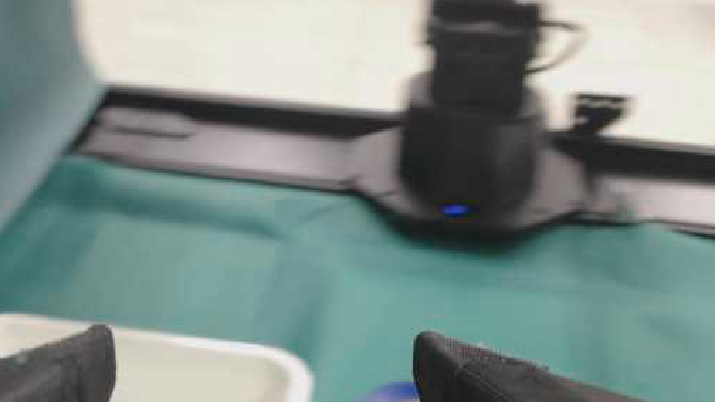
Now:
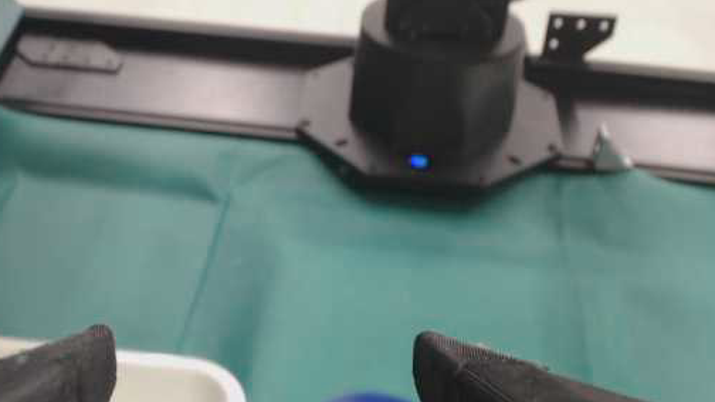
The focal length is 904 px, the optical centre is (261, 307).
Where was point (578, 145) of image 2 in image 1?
[599, 202]
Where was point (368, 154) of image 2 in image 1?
[412, 202]
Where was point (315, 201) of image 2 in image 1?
[365, 240]
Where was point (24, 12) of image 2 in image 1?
[108, 87]
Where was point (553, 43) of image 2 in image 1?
[582, 119]
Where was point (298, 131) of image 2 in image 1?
[350, 184]
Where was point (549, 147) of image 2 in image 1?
[572, 201]
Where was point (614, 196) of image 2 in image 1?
[633, 245]
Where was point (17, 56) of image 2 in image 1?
[100, 122]
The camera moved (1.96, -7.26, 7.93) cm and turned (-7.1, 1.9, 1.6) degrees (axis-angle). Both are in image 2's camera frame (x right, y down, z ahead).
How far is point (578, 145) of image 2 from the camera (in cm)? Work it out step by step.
Match in image 1: (599, 202)
Lens distortion: small
Without the rotation = (599, 202) rotated by (7.1, -1.9, -1.6) degrees = (568, 79)
Shift in y = 79 - 145 = -66 px
Pixels from centre = 79 - 307 = -228 px
Depth = (focal length * move down - pixels from centre * move ahead) / shift = (904 * (-7.26) - (-228) * 7.93) / (-66) = (-6563.04 - (-1808.04)) / (-66) = -4755 / (-66) = 72.0 cm
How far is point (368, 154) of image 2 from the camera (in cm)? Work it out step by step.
Match in image 1: (412, 202)
Lens distortion: small
Without the rotation = (412, 202) rotated by (7.1, -1.9, -1.6) degrees = (380, 83)
Shift in y = 83 - 154 = -71 px
Pixels from centre = 83 - 307 = -224 px
Depth = (focal length * move down - pixels from centre * move ahead) / shift = (904 * (-7.26) - (-224) * 7.93) / (-71) = (-6563.04 - (-1776.32)) / (-71) = -4786.72 / (-71) = 67.4 cm
